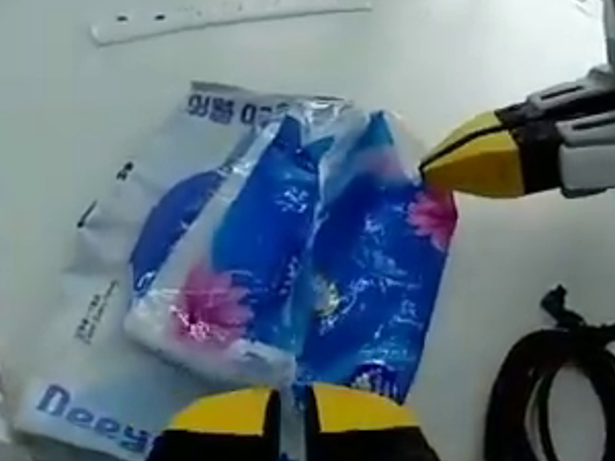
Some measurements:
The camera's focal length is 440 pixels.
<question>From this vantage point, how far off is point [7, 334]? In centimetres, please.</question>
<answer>about 14.2 cm</answer>
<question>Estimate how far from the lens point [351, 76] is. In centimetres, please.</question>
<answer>about 31.7 cm</answer>
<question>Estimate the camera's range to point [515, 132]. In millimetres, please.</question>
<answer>about 181 mm</answer>
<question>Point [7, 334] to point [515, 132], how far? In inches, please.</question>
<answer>about 9.4 in</answer>
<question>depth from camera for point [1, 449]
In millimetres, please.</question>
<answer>about 88 mm</answer>
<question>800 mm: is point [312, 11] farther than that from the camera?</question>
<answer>no</answer>
